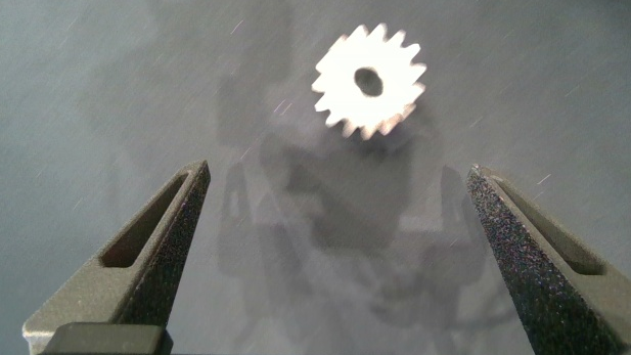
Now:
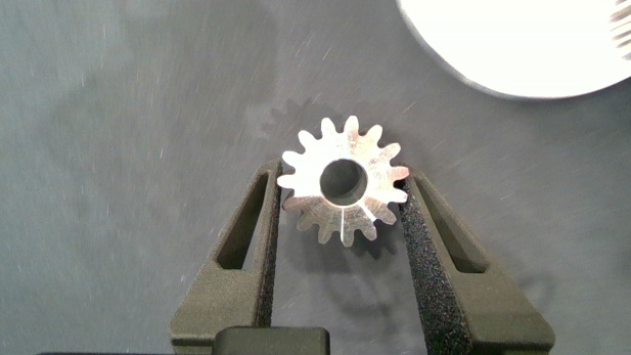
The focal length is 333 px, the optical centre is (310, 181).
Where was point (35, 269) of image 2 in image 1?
[109, 135]
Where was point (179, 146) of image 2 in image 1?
[254, 22]
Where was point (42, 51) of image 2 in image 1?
out of view
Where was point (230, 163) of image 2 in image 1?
[302, 41]
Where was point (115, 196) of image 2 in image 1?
[189, 68]
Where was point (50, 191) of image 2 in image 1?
[128, 60]
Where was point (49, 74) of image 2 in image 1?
out of view
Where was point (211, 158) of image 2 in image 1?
[284, 35]
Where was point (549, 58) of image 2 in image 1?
out of view
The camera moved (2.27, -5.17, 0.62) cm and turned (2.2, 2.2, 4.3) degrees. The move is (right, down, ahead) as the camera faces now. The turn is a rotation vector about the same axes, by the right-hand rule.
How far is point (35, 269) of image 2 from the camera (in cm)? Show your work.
Match in image 1: (109, 135)
Lens distortion: small
Corrected for the turn = (109, 135) rotated by (-2.2, -2.2, -4.3) degrees = (89, 163)
Parallax in y = 163 - 269 = -106 px
Pixels from centre = 163 - 181 = -18 px
Depth = (focal length · move down - pixels from centre · move ahead) / parallax = (333 · (-5.17) - (-18) · 0.62) / (-106) = (-1721.61 - (-11.16)) / (-106) = -1710.45 / (-106) = 16.1 cm
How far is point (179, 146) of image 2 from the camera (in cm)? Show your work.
Match in image 1: (254, 22)
Lens distortion: small
Corrected for the turn = (254, 22) rotated by (-2.2, -2.2, -4.3) degrees = (231, 41)
Parallax in y = 41 - 146 = -105 px
Pixels from centre = 41 - 181 = -140 px
Depth = (focal length · move down - pixels from centre · move ahead) / parallax = (333 · (-5.17) - (-140) · 0.62) / (-105) = (-1721.61 - (-86.8)) / (-105) = -1634.81 / (-105) = 15.6 cm
